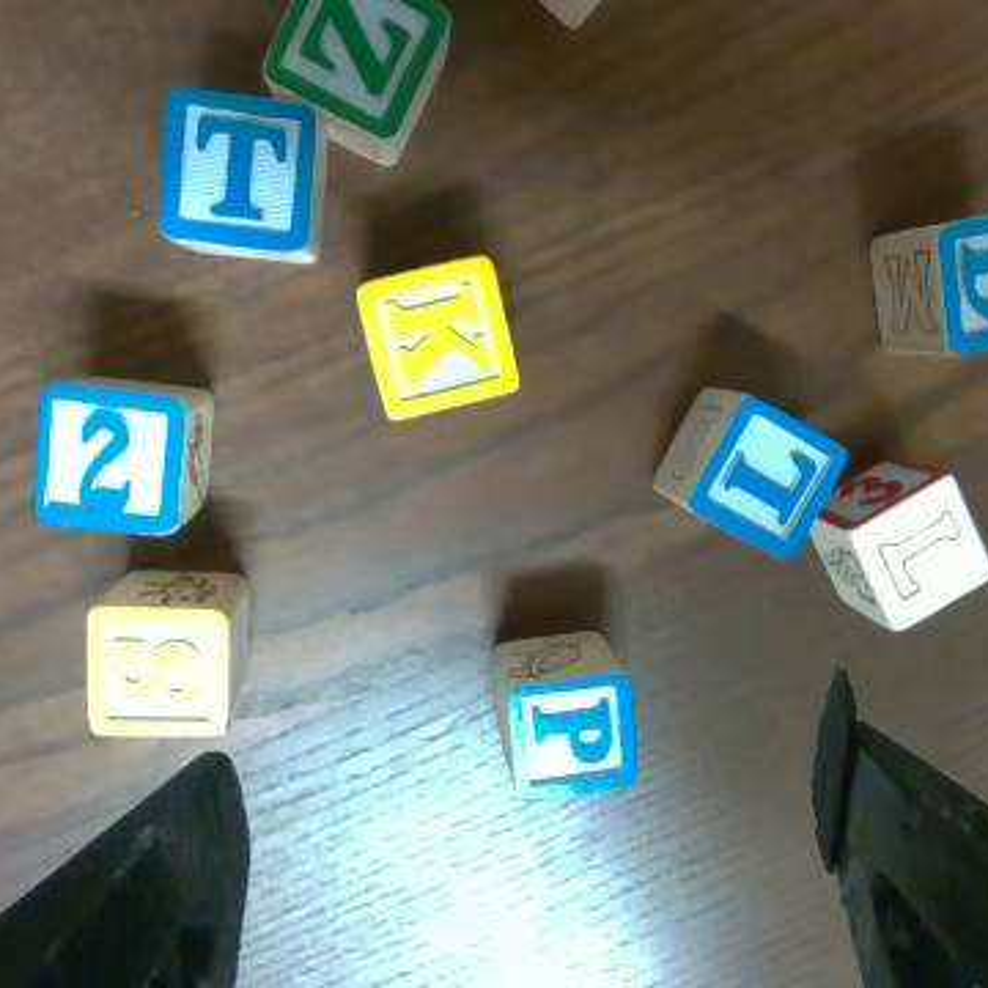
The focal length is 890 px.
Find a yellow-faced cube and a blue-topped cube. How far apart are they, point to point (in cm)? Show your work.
Yellow-faced cube: pixel (171, 618), depth ~ 19.7 cm
Blue-topped cube: pixel (242, 163), depth ~ 18.4 cm
Offset across the image ~ 9.8 cm
Depth offset = 19.7 - 18.4 = 1.3 cm
Total distance = sqrt(offset across the image**2 + depth offset**2) = sqrt(9.8**2 + 1.3**2) = 9.9 cm
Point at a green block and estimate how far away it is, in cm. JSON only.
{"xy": [352, 64], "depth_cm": 18.4}
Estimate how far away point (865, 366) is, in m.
0.24
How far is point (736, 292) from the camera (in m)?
0.23
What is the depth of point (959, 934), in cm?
6.9
